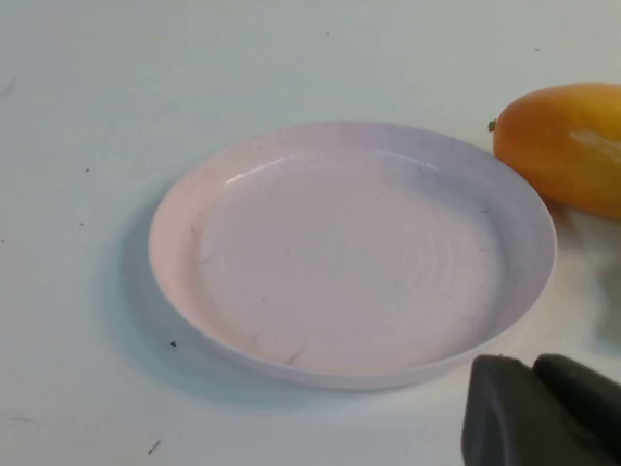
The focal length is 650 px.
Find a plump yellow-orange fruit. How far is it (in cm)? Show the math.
Pixel: (557, 135)
Opposite edges: (554, 87), (554, 199)
Size in pixels = 199 - 87 = 112 px
Real size ≈ 5.5 cm
Distance from the camera = focal length * real size / size in pixels = 650 * 5.5 / 112 = 31.9 cm
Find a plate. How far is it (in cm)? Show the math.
Pixel: (340, 254)
Opposite edges: (149, 255), (555, 255)
Size in pixels = 555 - 149 = 406 px
Real size ≈ 17.7 cm
Distance from the camera = focal length * real size / size in pixels = 650 * 17.7 / 406 = 28.3 cm
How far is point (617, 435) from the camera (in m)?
0.084
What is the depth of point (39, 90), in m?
0.471
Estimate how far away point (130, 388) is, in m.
0.266
